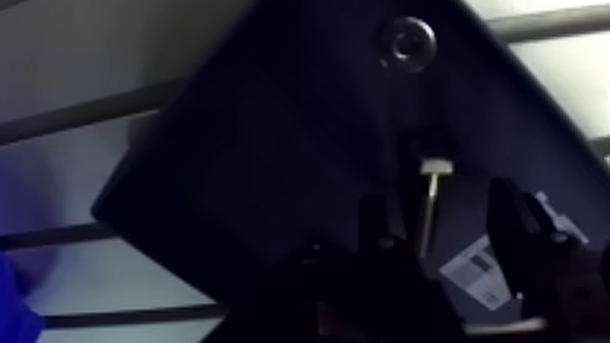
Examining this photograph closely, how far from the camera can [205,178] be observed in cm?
19.1

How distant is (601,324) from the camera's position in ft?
0.30

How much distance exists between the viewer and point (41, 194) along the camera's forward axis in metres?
0.21

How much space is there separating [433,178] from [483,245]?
46mm

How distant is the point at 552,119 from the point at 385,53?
0.193ft

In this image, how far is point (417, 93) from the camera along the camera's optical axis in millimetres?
171

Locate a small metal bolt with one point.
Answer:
[430,200]

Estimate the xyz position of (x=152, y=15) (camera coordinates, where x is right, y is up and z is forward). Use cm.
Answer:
(-4.9, 4.9, 17.0)

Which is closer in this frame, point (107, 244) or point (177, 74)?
point (177, 74)

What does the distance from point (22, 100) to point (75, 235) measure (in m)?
0.06

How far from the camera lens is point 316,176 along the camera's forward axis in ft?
0.62

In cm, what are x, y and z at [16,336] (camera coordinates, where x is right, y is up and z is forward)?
(-12.6, -7.2, 21.5)

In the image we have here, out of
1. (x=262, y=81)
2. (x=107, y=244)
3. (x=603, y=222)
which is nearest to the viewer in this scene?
(x=262, y=81)

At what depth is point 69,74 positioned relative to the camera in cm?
18.3

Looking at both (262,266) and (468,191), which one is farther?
(262,266)

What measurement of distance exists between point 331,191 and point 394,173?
22mm

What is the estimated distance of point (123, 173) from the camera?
6.71 inches

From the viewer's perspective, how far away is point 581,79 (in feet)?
0.56

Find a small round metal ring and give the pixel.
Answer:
(405, 46)
